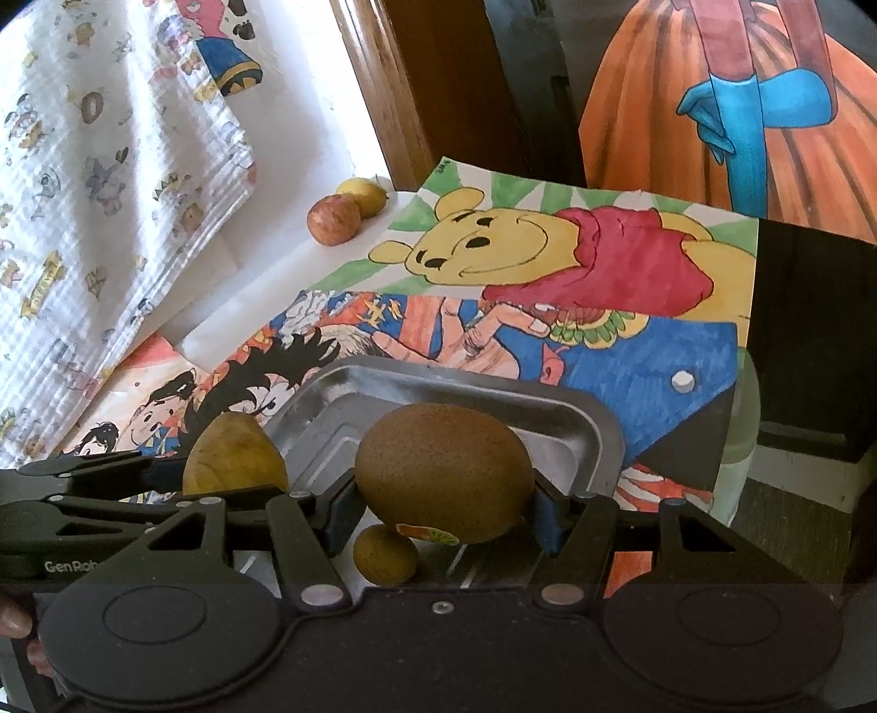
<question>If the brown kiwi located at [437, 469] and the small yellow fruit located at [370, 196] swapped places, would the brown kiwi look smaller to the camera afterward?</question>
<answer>Yes</answer>
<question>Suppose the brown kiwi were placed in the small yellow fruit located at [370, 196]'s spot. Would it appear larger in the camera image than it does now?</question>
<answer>No</answer>
